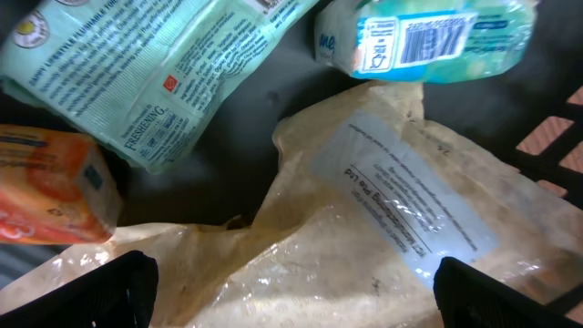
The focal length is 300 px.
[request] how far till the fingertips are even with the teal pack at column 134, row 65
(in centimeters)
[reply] 3.9 cm.
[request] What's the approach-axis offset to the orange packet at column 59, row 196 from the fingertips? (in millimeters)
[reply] 16 mm.
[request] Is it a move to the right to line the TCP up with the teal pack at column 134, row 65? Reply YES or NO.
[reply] NO.
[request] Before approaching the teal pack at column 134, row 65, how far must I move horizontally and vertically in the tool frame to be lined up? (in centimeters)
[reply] 5.6 cm left, 5.8 cm up.
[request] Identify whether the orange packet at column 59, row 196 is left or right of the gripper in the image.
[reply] Left.
